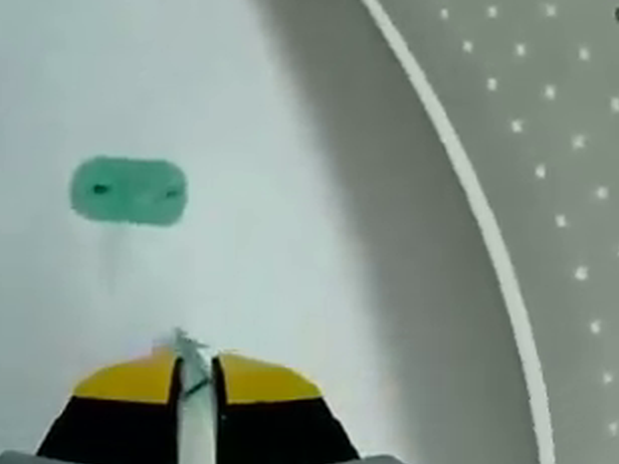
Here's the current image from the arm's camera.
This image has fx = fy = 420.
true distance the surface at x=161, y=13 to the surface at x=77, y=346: 17.9cm
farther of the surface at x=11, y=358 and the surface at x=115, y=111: the surface at x=115, y=111
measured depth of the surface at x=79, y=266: 14.0cm
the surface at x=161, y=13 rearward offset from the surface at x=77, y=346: 7.2cm
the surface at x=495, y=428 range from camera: 17.9cm
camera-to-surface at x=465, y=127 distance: 22.2cm
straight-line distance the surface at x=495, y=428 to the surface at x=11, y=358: 20.9cm
